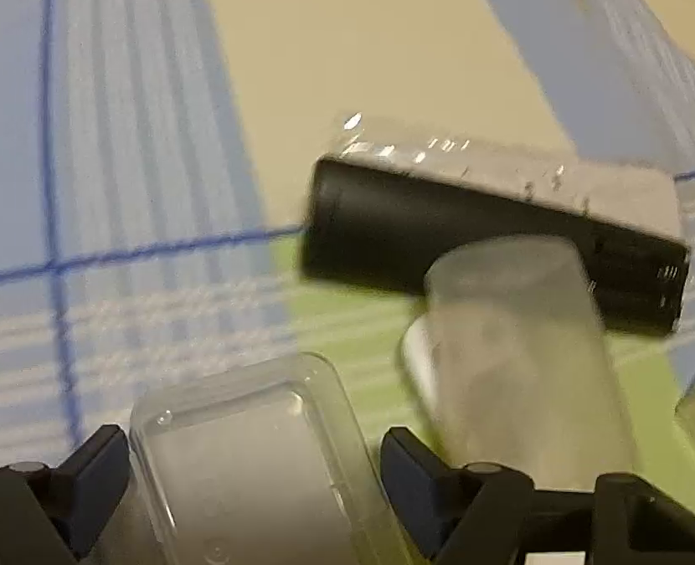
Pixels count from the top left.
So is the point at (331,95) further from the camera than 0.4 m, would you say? No
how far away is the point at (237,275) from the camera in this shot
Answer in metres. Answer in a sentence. The distance from the camera to the point at (237,275) is 0.199 m.
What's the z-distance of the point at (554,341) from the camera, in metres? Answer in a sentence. The distance between the lens and the point at (554,341) is 0.189 m.
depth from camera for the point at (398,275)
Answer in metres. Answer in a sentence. The point at (398,275) is at a depth of 0.201 m.
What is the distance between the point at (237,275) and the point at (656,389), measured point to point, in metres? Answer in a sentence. distance from the point at (237,275) to the point at (656,389) is roughly 0.165 m
